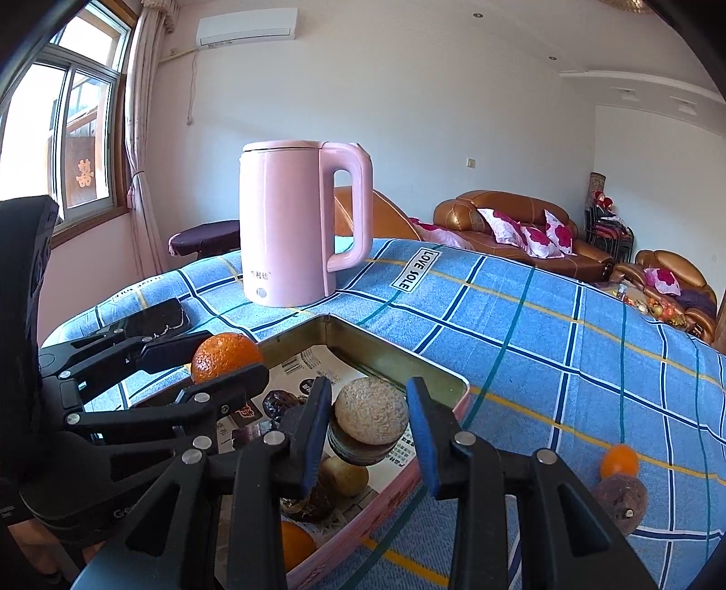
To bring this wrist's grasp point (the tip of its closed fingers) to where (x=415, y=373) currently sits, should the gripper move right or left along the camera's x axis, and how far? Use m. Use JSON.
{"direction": "right", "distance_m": 0.037}

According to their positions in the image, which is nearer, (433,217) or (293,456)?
(293,456)

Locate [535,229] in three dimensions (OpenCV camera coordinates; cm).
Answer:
(155.2, -76.0, 214.0)

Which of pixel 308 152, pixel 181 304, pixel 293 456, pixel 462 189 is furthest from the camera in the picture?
pixel 462 189

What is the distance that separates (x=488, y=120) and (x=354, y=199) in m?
2.835

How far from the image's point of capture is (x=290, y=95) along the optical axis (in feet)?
5.298

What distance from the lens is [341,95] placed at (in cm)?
172.7

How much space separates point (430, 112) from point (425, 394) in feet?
8.726

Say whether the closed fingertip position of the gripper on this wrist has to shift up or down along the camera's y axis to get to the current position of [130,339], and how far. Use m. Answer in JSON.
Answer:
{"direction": "up", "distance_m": 0.020}

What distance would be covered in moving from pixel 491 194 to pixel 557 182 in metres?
1.366

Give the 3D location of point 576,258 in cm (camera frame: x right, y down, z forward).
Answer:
(210.6, -53.8, 217.2)

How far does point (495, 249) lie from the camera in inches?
69.82

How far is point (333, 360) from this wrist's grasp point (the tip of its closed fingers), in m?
0.135

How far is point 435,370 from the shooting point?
0.629ft

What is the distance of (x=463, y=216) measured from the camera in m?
2.154

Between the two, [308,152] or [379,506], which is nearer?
[379,506]

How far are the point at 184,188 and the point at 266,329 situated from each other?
7.006 ft

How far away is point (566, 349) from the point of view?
25.3cm

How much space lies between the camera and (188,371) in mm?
222

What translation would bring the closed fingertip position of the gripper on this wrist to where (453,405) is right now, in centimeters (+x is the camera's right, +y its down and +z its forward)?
(6.3, 3.1, 5.9)

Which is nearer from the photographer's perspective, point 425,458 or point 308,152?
point 425,458

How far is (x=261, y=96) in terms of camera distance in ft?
5.077

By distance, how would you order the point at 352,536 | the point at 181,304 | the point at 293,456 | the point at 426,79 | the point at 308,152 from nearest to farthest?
the point at 293,456, the point at 352,536, the point at 308,152, the point at 181,304, the point at 426,79

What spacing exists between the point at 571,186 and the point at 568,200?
0.210 meters

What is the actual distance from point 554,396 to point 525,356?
5.8 cm

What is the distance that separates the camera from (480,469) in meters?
0.061

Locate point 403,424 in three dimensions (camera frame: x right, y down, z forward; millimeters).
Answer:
(15, 45, 106)
